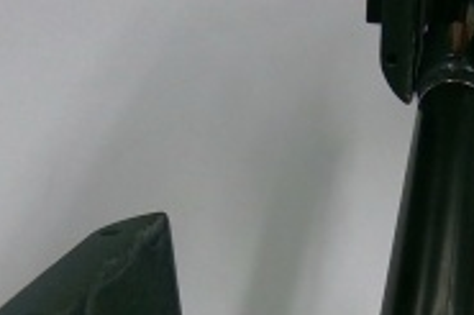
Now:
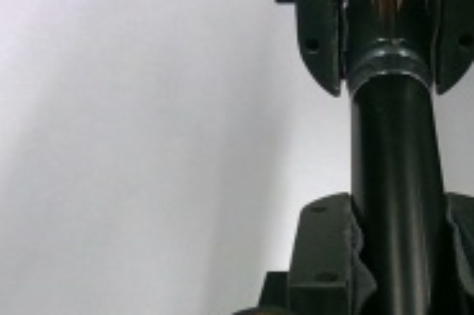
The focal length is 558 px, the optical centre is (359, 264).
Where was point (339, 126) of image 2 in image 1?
[393, 167]
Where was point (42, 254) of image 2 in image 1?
hidden
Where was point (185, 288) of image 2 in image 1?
[243, 303]
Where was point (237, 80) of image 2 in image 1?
[299, 116]
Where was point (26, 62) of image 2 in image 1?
[108, 84]
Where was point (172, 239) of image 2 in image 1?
[233, 257]
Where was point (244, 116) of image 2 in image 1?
[305, 149]
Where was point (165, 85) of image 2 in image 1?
[233, 115]
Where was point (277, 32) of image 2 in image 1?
[339, 75]
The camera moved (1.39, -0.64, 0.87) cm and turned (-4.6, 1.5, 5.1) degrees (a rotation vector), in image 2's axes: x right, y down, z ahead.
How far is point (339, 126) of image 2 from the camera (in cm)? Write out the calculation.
Same point in image 1: (393, 167)
Lens distortion: small
Corrected for the turn = (393, 167) rotated by (4.6, -1.5, -5.1) degrees = (368, 118)
Disparity in x = 368 - 339 = 29 px
Pixels from centre = 368 - 359 = 9 px
Depth = (focal length * move right - pixels from centre * move ahead) / disparity = (558 * 1.39 - 9 * 0.87) / 29 = (775.62 - 7.83) / 29 = 767.79 / 29 = 26.5 cm
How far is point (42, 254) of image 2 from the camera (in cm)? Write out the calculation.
Same point in image 1: hidden, so can't triangulate
Depth ~ 19.7 cm
